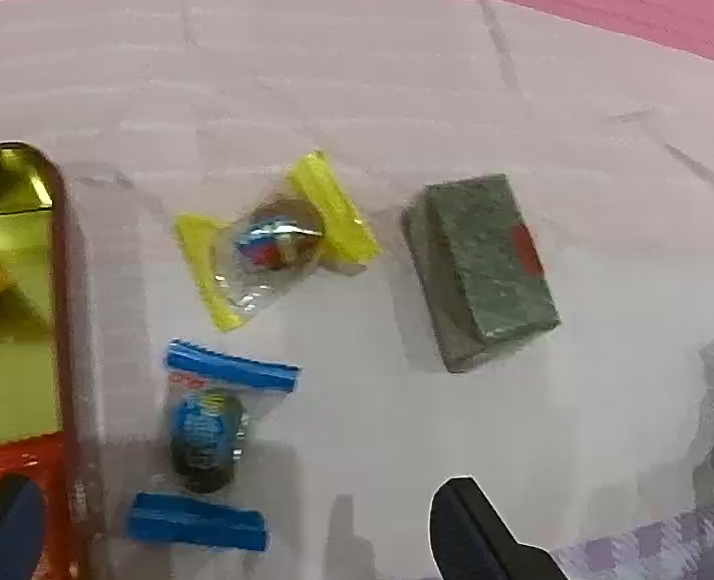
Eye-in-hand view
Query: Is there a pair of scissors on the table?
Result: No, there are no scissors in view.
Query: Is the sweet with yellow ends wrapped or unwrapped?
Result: Still wrapped
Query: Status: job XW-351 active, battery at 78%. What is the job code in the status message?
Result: The job code is XW-351.
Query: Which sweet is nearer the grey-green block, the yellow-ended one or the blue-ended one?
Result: The yellow-ended sweet
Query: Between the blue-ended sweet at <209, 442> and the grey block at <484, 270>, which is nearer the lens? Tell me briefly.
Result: The nearer one is the blue-ended sweet.
